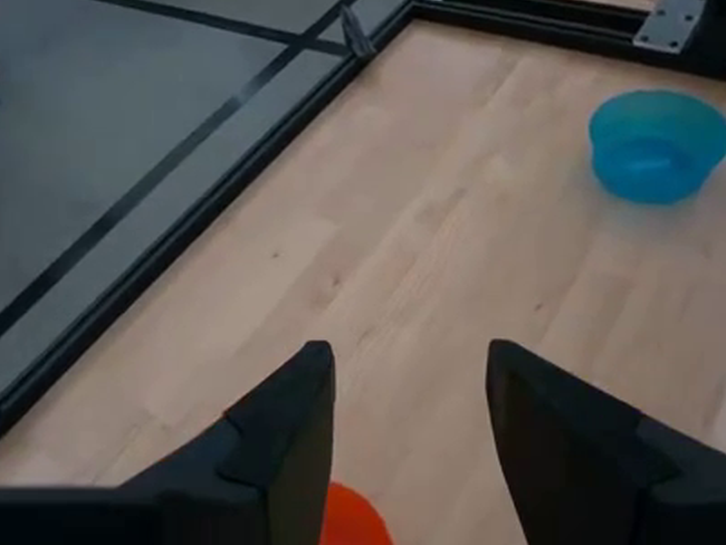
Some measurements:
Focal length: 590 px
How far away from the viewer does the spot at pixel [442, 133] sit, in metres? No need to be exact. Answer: Close to 0.64 m.
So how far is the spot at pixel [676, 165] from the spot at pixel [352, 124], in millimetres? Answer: Just about 339 mm.
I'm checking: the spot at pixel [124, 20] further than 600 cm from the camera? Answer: no
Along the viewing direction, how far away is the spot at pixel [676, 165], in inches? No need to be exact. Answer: It's roughly 22 in from the lens.
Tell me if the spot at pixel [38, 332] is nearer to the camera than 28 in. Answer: no
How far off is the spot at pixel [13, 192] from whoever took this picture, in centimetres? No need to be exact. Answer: I'd estimate 191 cm.
